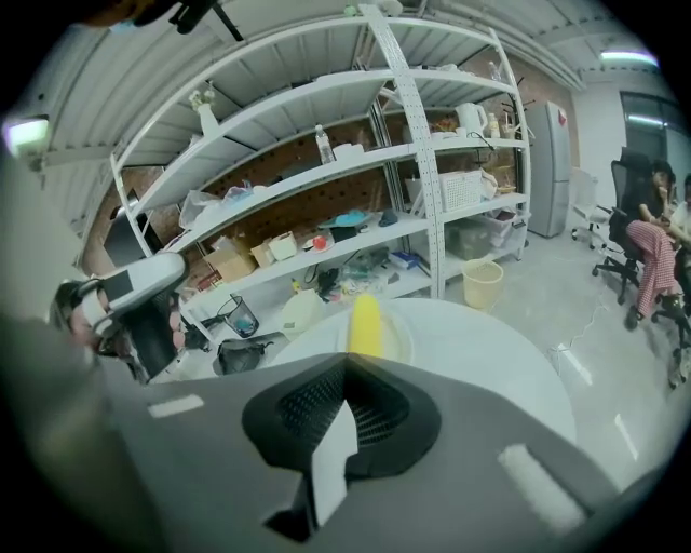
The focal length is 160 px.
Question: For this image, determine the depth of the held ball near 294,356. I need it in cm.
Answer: The camera can't see the held ball from here.

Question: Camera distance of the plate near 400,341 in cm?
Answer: 25.9 centimetres

